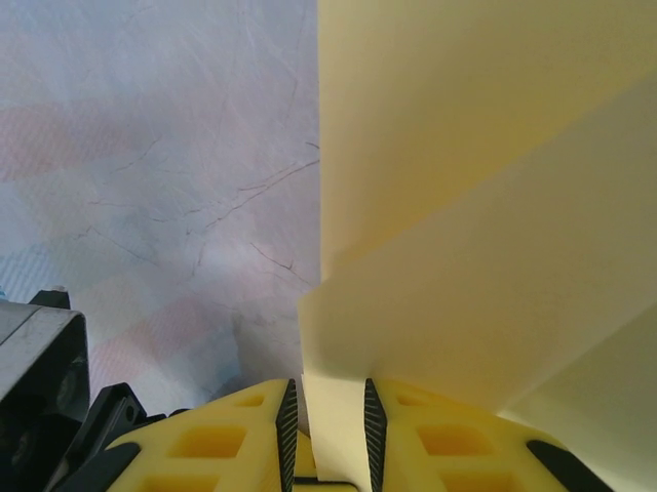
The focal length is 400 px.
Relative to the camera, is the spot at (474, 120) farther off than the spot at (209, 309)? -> no
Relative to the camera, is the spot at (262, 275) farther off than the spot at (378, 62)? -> yes
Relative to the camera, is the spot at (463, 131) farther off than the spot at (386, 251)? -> no
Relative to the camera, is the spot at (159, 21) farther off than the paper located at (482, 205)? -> yes
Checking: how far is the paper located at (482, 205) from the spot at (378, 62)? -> 3.3 centimeters
